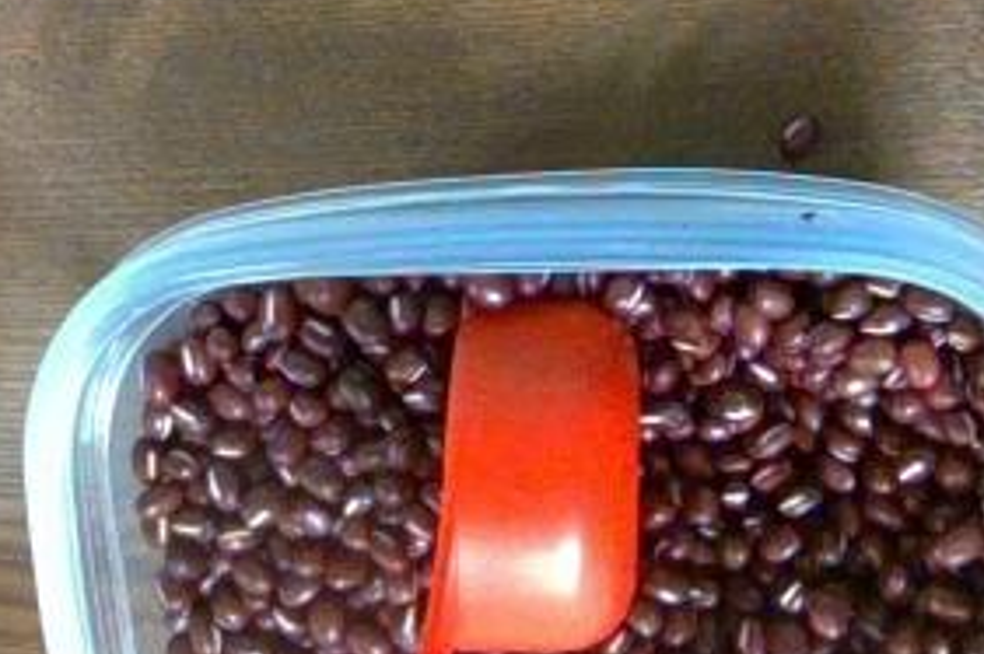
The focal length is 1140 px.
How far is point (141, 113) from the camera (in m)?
0.245
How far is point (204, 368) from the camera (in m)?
0.180
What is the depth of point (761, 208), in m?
0.143
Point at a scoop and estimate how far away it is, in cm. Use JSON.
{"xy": [541, 470], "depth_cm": 15.5}
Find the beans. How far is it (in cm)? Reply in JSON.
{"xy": [838, 533], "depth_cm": 18.0}
